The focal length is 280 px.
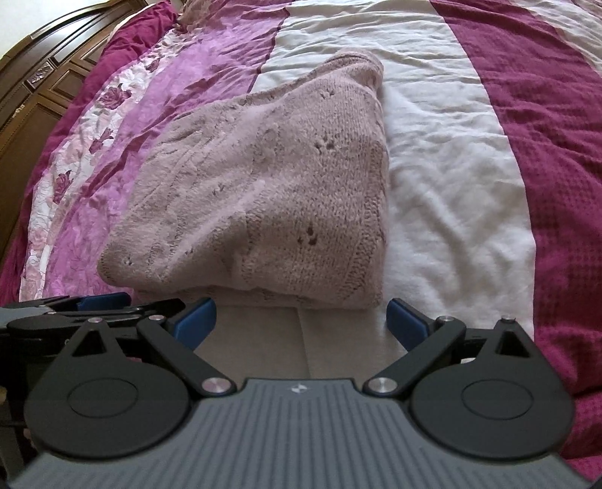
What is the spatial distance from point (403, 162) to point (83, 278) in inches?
16.53

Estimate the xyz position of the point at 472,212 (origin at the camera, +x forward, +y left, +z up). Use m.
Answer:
(0.153, -0.109, 0.014)

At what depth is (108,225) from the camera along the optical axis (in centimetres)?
32.7

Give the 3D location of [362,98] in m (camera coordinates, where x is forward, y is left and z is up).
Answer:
(0.164, -0.040, 0.088)

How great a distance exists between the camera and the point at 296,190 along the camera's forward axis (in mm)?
135

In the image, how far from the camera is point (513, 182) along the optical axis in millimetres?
149

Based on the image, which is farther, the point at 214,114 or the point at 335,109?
the point at 214,114

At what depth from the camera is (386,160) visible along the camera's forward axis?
151 mm

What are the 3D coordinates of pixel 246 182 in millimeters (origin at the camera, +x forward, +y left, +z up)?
(175, 34, 33)

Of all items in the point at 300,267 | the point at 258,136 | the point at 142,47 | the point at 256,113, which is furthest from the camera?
the point at 142,47

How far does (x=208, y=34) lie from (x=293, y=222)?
90.5 cm

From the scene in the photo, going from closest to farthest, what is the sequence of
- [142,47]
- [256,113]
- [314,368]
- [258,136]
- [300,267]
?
[300,267] < [314,368] < [258,136] < [256,113] < [142,47]

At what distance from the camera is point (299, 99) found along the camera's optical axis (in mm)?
176

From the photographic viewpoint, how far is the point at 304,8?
460 mm

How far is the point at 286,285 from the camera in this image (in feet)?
0.427

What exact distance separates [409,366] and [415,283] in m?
0.096

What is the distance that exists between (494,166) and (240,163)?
181 millimetres

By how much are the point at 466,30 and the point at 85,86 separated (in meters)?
1.069

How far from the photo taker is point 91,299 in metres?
0.197

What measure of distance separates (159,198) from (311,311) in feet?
0.508

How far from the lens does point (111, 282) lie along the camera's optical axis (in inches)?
7.84

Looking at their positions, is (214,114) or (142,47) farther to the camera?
(142,47)

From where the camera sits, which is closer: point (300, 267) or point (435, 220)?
point (300, 267)
